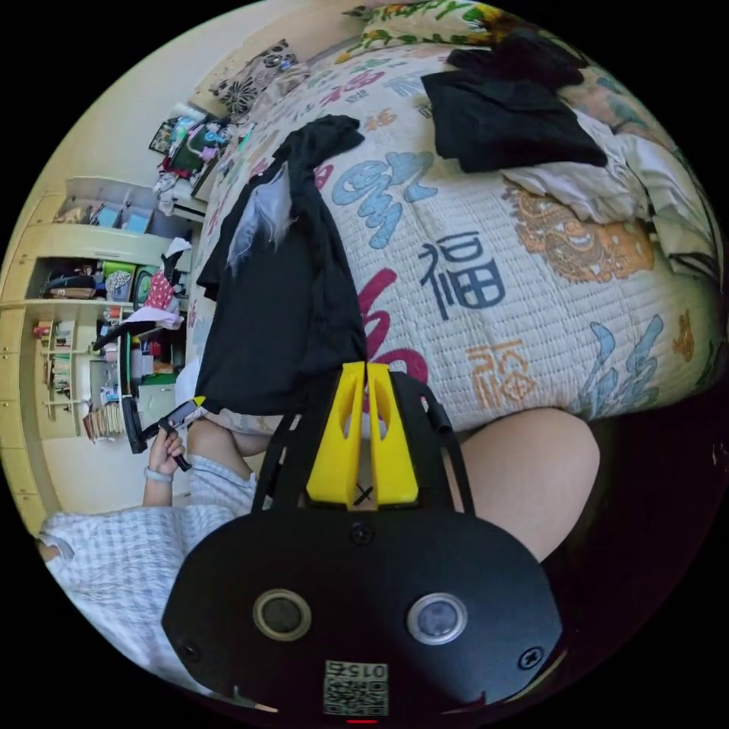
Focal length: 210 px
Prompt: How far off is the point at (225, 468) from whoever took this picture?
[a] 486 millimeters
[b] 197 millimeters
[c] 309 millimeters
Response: a

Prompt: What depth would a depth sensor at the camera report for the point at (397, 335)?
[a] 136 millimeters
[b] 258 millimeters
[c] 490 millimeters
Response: b

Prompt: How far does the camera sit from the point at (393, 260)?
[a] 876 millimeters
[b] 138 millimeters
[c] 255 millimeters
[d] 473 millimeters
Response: c

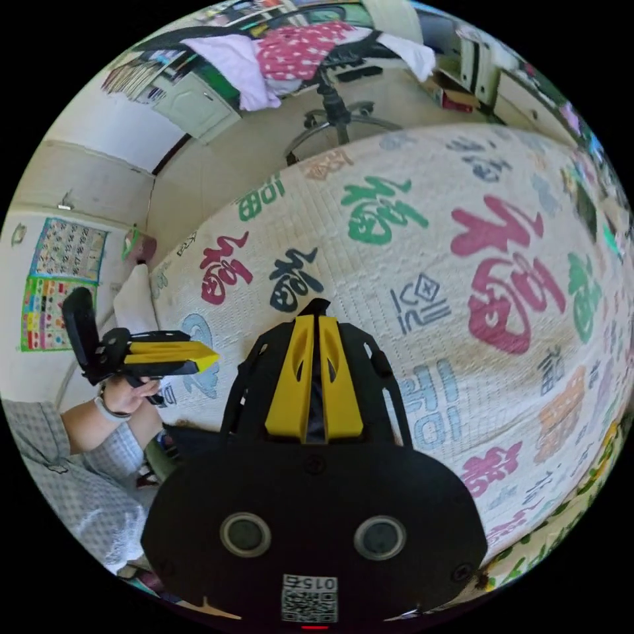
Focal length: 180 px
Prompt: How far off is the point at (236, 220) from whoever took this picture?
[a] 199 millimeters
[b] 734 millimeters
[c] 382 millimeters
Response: c

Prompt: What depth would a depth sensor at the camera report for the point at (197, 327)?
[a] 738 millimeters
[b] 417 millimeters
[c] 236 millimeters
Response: b

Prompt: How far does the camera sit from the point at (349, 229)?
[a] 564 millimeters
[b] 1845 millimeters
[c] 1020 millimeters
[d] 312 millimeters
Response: d

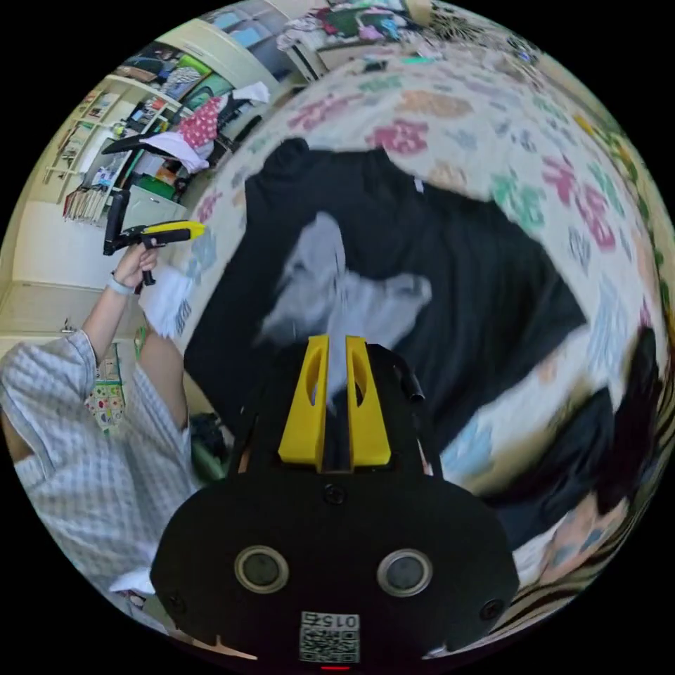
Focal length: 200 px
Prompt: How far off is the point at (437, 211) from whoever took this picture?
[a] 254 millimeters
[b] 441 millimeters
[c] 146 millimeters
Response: a

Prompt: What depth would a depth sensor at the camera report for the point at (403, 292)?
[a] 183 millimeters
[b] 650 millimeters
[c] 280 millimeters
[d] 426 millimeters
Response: c

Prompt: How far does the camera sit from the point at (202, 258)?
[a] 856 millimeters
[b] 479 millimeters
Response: b

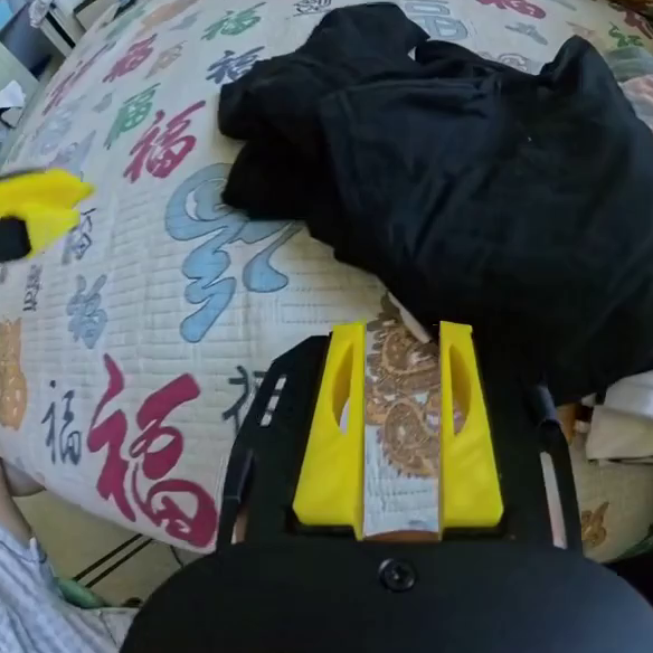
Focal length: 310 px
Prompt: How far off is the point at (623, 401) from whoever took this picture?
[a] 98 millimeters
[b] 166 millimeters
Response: b

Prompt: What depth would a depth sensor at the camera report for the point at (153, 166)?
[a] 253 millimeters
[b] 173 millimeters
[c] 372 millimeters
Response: c

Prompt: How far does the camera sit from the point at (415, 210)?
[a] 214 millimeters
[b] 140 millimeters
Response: a

